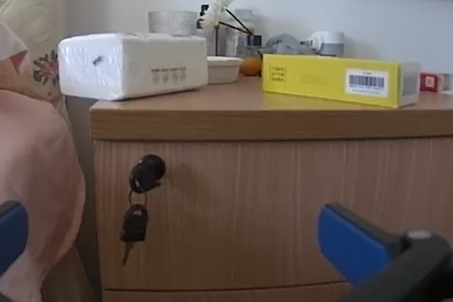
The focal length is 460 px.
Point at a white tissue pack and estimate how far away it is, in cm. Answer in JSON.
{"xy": [102, 64], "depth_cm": 40.2}
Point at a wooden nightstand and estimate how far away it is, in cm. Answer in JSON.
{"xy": [229, 253], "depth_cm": 38.3}
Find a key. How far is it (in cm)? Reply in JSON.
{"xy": [137, 217], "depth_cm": 35.0}
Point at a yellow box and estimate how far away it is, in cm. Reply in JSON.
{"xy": [383, 83], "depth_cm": 37.2}
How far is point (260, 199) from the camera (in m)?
0.38
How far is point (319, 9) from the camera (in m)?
0.81
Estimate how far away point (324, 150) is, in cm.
37.2
